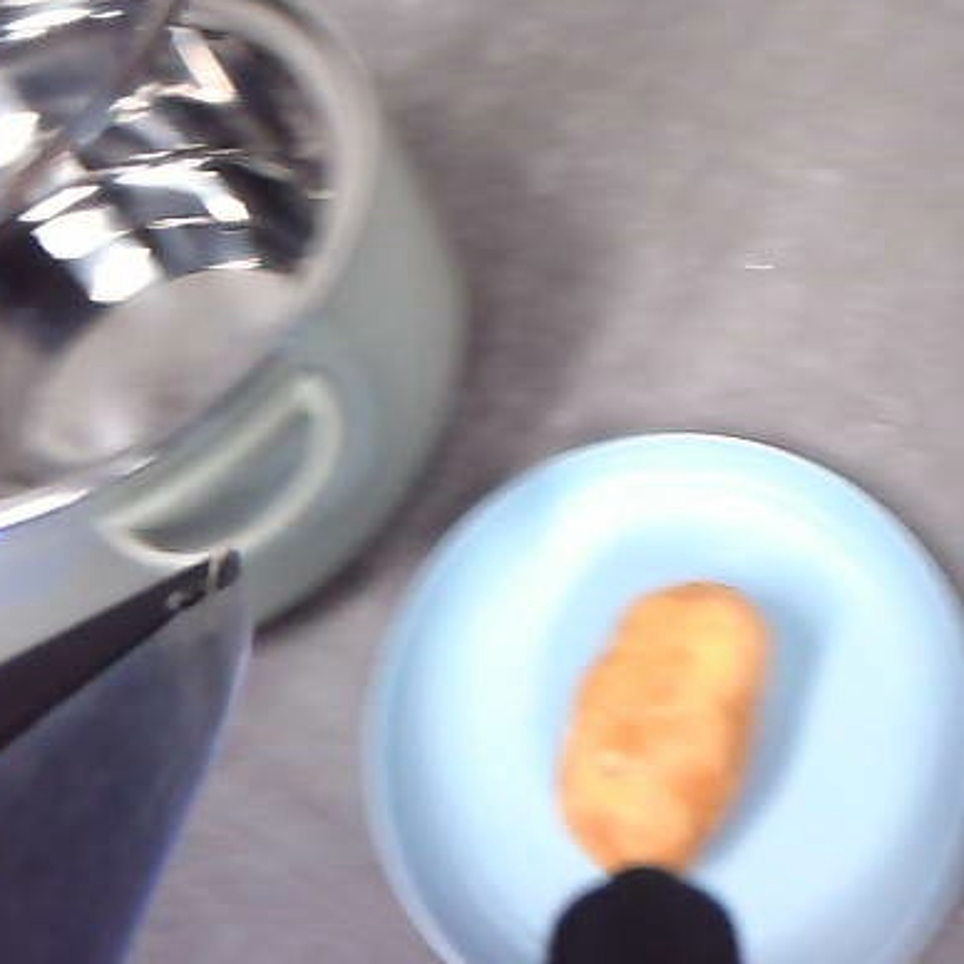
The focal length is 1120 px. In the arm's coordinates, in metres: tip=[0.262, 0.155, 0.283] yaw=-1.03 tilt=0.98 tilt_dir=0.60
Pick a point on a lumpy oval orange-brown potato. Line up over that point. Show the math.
Lumpy oval orange-brown potato: at (664, 709)
Where the gripper would land: (695, 930)
Error right in the image ≈ -0.006 m
Error up in the image ≈ 0.050 m
Image right, in the arm's axes = (cos(yaw), sin(yaw)) = (cos(-1.03), sin(-1.03)) = (0.515, -0.857)
Image up, in the arm's axes = (-sin(yaw), cos(yaw)) = (0.857, 0.515)
Move = error right × image right + error up × image up = -0.006 × (0.515, -0.857) + 0.050 × (0.857, 0.515) = (0.040, 0.031) m
Goal = tip + move = (0.262, 0.155) + (0.040, 0.031) = (0.302, 0.186) m
Length of the move = √(0.040² + 0.031²) = 0.051 m
Lined up already (within 0.02 m)? 0.051 ≥ 0.02, so no
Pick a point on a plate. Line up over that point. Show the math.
Plate: at (841, 858)
Where the gripper would land: (695, 930)
Error right in the image ≈ 0.047 m
Error up in the image ≈ 0.020 m
Image right, in the arm's axes = (cos(yaw), sin(yaw)) = (cos(-1.03), sin(-1.03)) = (0.515, -0.857)
Image up, in the arm's axes = (-sin(yaw), cos(yaw)) = (0.857, 0.515)
Move = error right × image right + error up × image up = 0.047 × (0.515, -0.857) + 0.020 × (0.857, 0.515) = (0.041, -0.030) m
Goal = tip + move = (0.262, 0.155) + (0.041, -0.030) = (0.303, 0.125) m
Length of the move = √(0.041² + (-0.030)²) = 0.051 m
Lined up already (within 0.02 m)? 0.051 ≥ 0.02, so no
